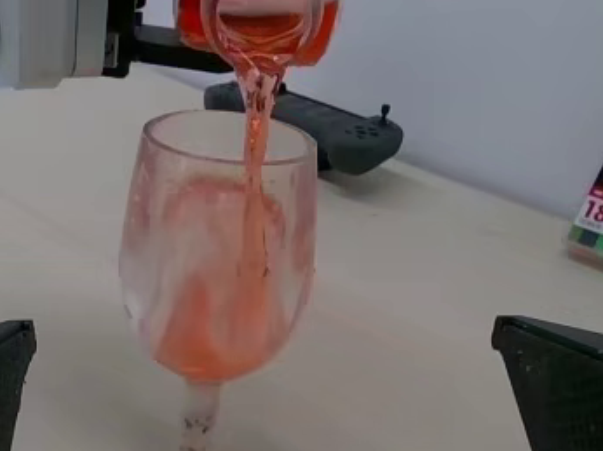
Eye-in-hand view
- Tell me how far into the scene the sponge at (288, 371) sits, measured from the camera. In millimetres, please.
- I can't see the sponge here.
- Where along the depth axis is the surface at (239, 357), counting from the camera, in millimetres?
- Maybe 228 mm.
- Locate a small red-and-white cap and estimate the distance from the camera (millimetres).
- I can't answer that: there isn't a small red-and-white cap in the photo.
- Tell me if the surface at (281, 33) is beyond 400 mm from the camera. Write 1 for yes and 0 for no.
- 0
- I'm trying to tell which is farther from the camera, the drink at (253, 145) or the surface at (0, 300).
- The farther one is the surface at (0, 300).
